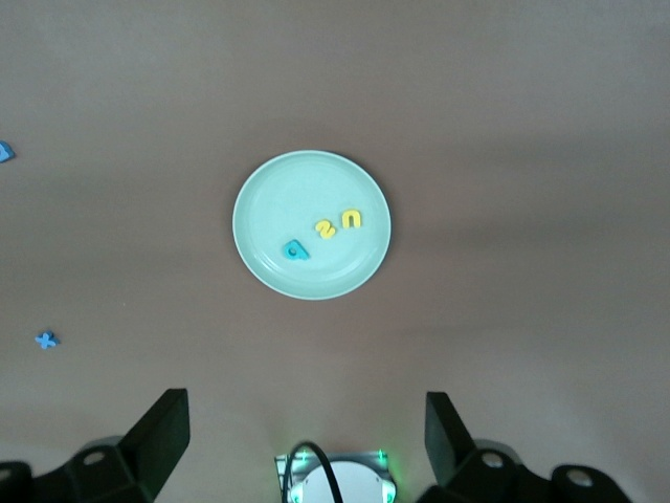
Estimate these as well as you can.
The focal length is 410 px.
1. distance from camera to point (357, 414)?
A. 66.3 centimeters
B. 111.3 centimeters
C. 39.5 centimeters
A
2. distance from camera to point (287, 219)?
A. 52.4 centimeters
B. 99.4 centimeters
A
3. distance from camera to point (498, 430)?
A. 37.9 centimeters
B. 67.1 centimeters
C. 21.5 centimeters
B
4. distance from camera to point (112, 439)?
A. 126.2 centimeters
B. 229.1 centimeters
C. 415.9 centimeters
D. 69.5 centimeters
D
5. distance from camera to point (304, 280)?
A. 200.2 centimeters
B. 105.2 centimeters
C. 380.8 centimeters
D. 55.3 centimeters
D
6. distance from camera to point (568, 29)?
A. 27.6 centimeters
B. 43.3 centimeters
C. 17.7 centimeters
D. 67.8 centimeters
B
